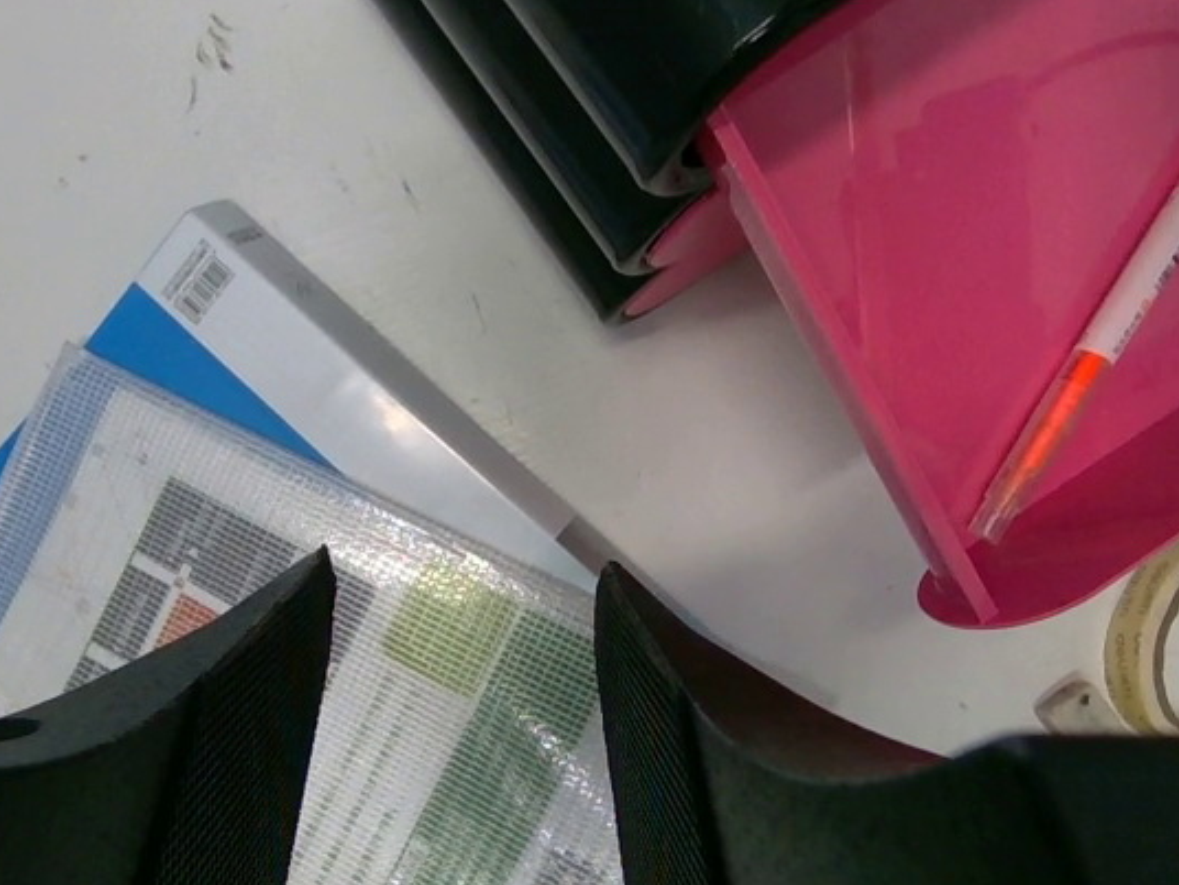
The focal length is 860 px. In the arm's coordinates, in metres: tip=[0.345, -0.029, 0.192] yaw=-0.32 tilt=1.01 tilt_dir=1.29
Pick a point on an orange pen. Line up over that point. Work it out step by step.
Orange pen: pixel (1160, 256)
Where the gripper would land: (507, 581)
Offset right in the picture: about 0.168 m
Offset up in the picture: about 0.082 m
Picture right, in the arm's axes = (cos(yaw), sin(yaw)) = (cos(-0.32), sin(-0.32)) = (0.949, -0.315)
Picture up, in the arm's axes = (-sin(yaw), cos(yaw)) = (0.315, 0.949)
Move = offset right * picture right + offset up * picture up = 0.168 * (0.949, -0.315) + 0.082 * (0.315, 0.949) = (0.185, 0.025) m
New position = tip + move = (0.345, -0.029) + (0.185, 0.025) = (0.530, -0.004) m
Distance to move = sqrt(0.185^2 + 0.025^2) = 0.187 m
Lined up to begin with (within 0.02 m)? 0.187 >= 0.02, so no
